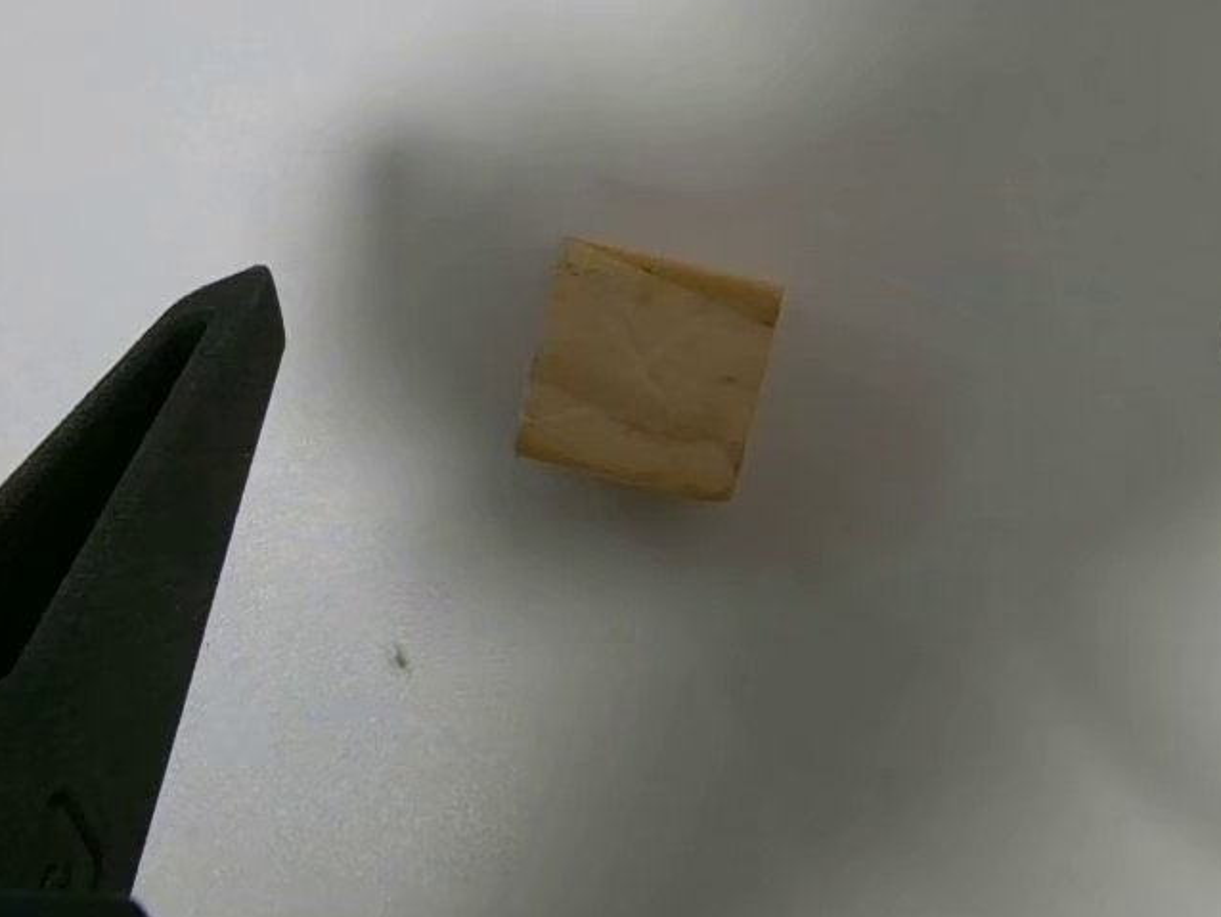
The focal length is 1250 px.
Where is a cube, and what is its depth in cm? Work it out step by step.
Pixel: (651, 366)
Edges: (538, 346), (759, 399)
Size in the image = √((759 − 538)² + (399 − 346)²) = 227 px
Physical size ≈ 2.5 cm
Distance from the camera = focal length × physical size / size in the image = 1250 × 2.5 / 227 = 13.8 cm
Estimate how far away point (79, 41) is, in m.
0.164
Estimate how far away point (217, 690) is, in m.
0.166
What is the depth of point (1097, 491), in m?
0.163
